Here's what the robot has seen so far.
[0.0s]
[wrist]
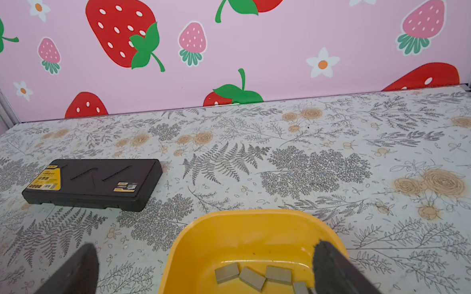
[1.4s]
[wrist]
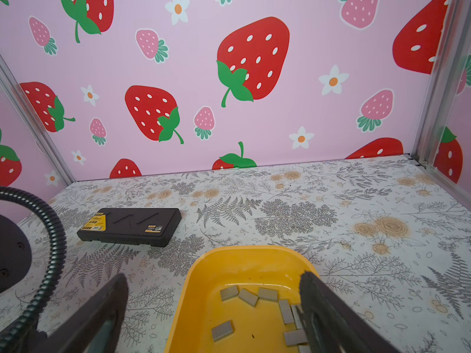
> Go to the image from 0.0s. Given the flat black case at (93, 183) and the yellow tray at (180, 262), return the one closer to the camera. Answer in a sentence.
Of the flat black case at (93, 183) and the yellow tray at (180, 262), nearest the camera position is the yellow tray.
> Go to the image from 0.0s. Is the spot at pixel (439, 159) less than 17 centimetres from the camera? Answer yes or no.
No.
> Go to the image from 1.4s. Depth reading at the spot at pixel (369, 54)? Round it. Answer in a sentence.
From the look of it, the spot at pixel (369, 54) is 47 centimetres from the camera.
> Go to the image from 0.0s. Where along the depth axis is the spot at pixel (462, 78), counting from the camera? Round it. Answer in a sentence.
In camera coordinates, the spot at pixel (462, 78) has a depth of 56 centimetres.
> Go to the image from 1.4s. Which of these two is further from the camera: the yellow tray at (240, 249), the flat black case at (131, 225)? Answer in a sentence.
Of the yellow tray at (240, 249) and the flat black case at (131, 225), the one sitting further away is the flat black case.
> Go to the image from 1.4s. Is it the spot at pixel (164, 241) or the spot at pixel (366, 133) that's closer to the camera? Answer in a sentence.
Comparing how far the spot at pixel (164, 241) and the spot at pixel (366, 133) are from the camera, the nearer is the spot at pixel (164, 241).
